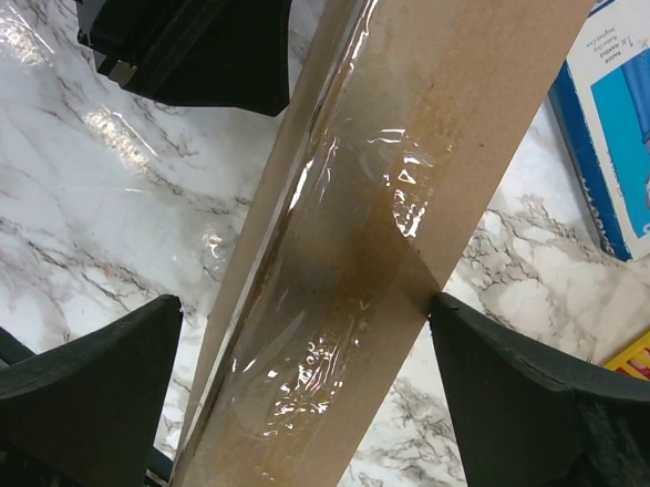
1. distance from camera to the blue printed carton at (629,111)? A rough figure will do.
30 centimetres.
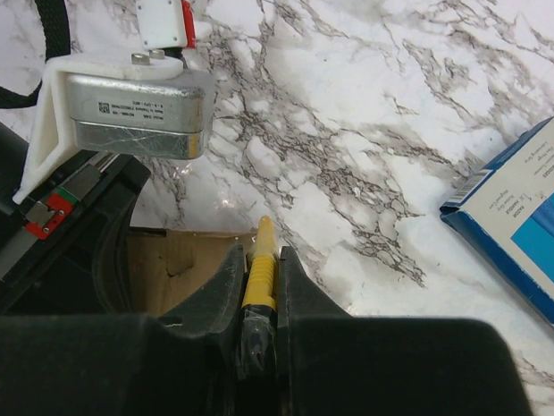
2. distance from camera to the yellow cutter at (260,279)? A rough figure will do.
11 centimetres.
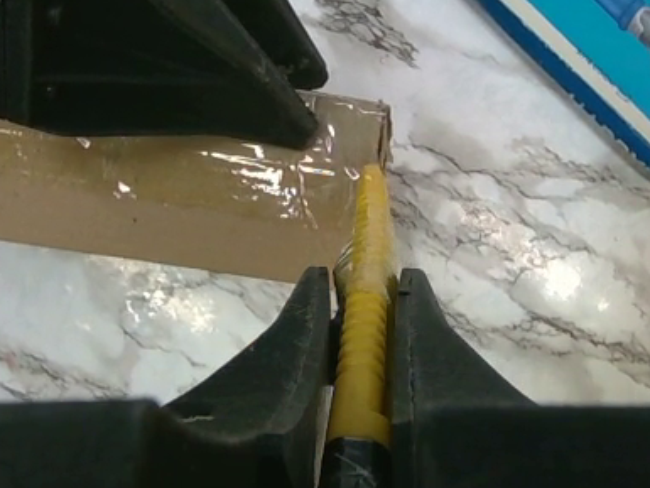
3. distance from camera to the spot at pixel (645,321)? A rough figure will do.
38 centimetres.
